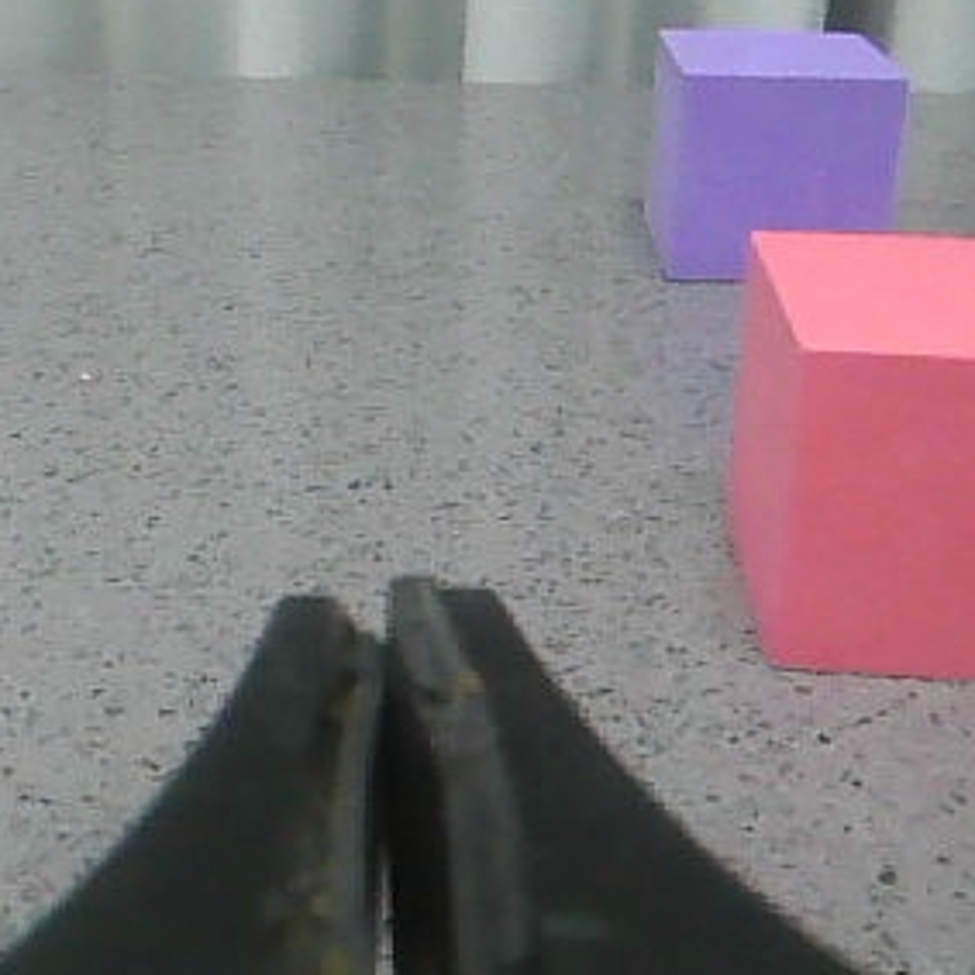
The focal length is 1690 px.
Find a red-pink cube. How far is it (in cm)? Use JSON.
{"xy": [952, 397], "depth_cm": 27.0}
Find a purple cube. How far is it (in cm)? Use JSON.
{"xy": [776, 118], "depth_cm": 45.3}
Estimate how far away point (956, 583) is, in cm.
28.2
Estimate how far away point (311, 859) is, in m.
0.082
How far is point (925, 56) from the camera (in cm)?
69.5
